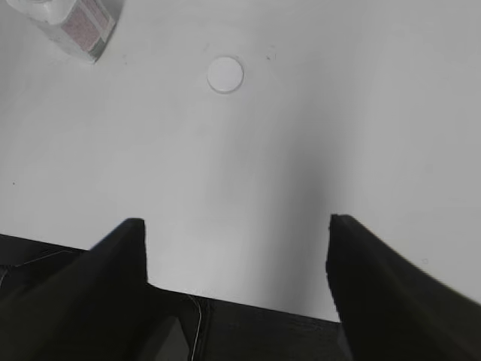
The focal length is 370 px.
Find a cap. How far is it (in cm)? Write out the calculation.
Position in the image: (225, 75)
Edges: (225, 56), (225, 93)
Span in the image = 93 - 56 = 37 px
Real span ≈ 4.2 cm
Distance from the camera = focal length · real span / span in the image = 370 · 4.2 / 37 = 42.0 cm
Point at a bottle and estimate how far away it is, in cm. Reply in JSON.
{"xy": [75, 26], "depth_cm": 33.4}
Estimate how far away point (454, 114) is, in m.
0.404
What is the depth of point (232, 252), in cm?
38.4
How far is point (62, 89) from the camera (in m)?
0.401
